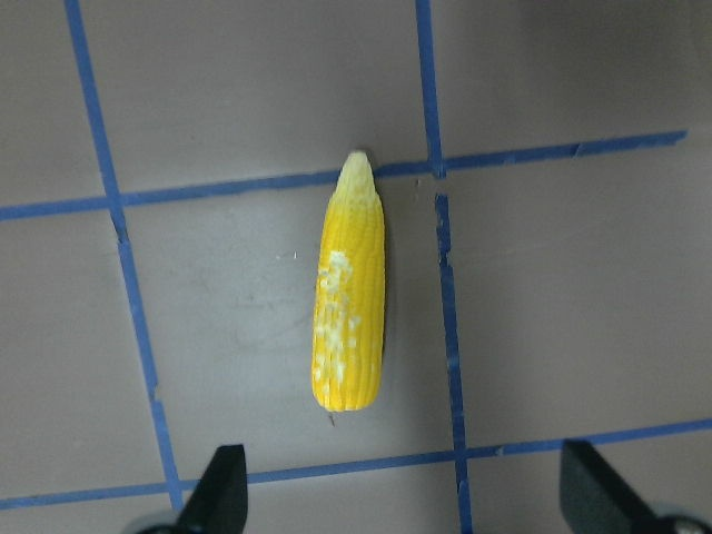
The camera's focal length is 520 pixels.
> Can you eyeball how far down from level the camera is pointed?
about 77°
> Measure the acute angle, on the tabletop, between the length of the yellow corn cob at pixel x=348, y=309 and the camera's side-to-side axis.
about 89°
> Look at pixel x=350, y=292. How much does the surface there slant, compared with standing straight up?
about 79°
